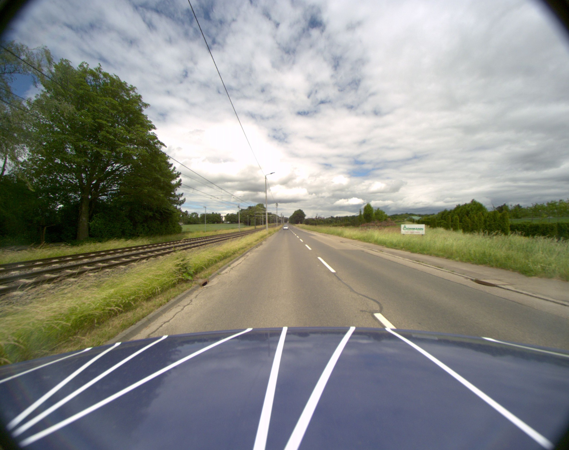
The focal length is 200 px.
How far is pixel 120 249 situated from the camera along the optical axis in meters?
16.6

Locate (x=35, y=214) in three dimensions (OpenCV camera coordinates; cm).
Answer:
(-2159, -108, 1726)

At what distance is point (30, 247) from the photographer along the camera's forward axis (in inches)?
659

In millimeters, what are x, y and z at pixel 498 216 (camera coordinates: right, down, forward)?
(16737, -849, 15716)

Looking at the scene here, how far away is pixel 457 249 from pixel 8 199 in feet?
99.7

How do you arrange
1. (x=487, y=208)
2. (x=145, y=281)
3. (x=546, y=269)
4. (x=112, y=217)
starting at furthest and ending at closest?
(x=487, y=208) > (x=112, y=217) > (x=546, y=269) > (x=145, y=281)

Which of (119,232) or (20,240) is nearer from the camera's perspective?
(20,240)

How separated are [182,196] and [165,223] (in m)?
8.71

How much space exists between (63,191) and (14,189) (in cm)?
307

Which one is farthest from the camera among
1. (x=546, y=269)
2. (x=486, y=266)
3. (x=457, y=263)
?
(x=457, y=263)

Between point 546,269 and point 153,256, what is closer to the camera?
point 546,269

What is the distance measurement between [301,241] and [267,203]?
12.0 meters

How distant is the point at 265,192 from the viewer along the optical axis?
29.4 meters

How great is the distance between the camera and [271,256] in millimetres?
10798

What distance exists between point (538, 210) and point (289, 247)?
3141 cm

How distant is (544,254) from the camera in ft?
23.4

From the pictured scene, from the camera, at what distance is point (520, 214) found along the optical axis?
84.7 ft

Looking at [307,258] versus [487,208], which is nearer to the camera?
[307,258]

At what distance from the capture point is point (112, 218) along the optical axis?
22.9 m

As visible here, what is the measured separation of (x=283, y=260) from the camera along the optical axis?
9.46 meters

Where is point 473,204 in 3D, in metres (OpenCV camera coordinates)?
(40.74, -4.88, 43.22)

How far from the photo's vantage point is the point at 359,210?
44273 mm

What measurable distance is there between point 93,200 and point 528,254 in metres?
33.9
